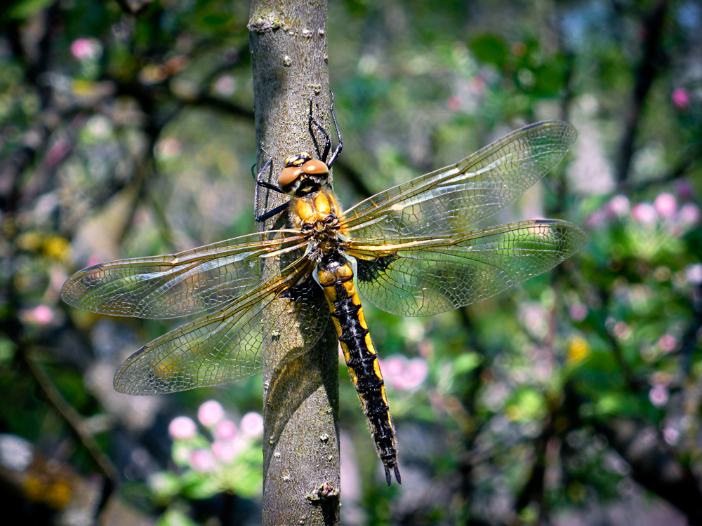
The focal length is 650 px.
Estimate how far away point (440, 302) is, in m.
0.109
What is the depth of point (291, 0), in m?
0.084
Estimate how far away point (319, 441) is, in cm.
8.3
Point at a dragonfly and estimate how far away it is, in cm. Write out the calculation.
Pixel: (335, 269)
Edges: (65, 301), (574, 139)
Apparent size = sqrt((574 - 65)^2 + (301 - 139)^2) = 534 px
True size: about 8.5 cm
Distance from the camera = focal length * true size / apparent size = 650 * 8.5 / 534 = 10.3 cm
